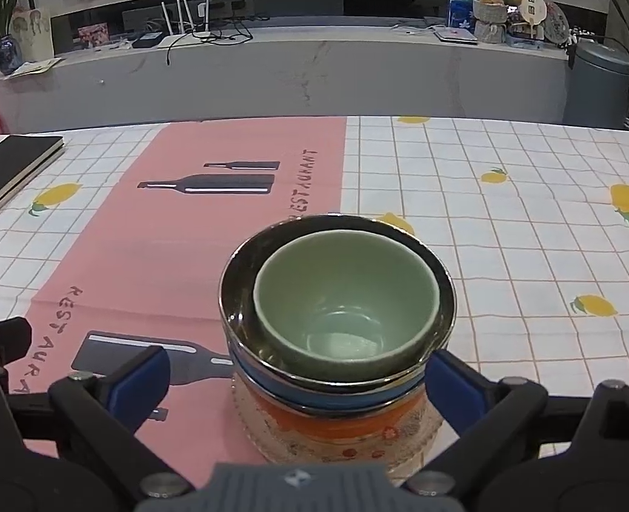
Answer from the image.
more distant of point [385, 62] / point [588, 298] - point [385, 62]
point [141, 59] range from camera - 150.1 cm
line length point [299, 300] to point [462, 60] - 148.7 cm
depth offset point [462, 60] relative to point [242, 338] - 123.4 cm
